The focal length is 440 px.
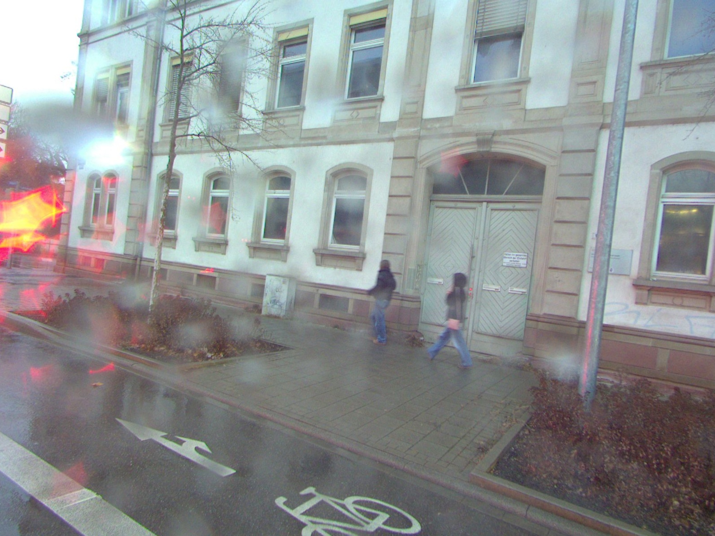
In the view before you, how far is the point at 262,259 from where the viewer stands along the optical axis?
12.3 meters

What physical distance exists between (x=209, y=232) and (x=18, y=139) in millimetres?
6913

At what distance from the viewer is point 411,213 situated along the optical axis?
32.7ft

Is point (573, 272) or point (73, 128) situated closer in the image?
point (573, 272)

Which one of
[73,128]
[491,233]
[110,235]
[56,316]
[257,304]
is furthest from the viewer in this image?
[110,235]

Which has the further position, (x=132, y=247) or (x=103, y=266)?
(x=103, y=266)

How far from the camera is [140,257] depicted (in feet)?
50.1

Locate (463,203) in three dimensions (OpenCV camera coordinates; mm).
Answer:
(2353, -1374, 9829)

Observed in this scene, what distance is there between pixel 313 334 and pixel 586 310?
17.7 ft

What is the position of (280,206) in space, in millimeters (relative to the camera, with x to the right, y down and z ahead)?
(-2072, -1595, 11931)

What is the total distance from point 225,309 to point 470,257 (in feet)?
21.7

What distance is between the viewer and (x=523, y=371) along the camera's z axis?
787cm

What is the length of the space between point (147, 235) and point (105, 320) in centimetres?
864

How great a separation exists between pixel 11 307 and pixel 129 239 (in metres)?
7.11

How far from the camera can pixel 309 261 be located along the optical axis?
11434 mm

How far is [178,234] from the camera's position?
14.4m

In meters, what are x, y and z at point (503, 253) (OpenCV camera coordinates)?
(3.08, -0.29, 9.29)

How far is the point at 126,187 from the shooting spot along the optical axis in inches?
625

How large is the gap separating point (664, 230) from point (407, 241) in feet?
15.7

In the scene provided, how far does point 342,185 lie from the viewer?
444 inches

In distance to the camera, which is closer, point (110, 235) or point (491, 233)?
point (491, 233)

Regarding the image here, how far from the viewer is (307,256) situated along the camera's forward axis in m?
11.5

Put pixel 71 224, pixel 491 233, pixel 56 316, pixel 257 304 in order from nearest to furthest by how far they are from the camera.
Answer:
pixel 56 316, pixel 491 233, pixel 257 304, pixel 71 224
